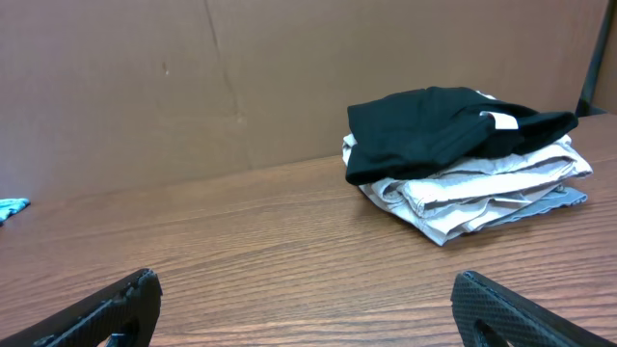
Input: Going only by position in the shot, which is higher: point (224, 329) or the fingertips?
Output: The fingertips
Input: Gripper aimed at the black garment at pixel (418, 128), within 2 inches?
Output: No
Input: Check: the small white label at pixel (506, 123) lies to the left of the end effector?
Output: No
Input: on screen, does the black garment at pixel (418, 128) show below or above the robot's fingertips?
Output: Above
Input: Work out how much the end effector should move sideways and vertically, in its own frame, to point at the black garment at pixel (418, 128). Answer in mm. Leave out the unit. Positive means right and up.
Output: [145, -46]
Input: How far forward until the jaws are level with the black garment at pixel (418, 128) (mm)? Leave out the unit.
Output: 323
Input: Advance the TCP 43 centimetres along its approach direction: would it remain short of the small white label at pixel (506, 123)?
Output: No
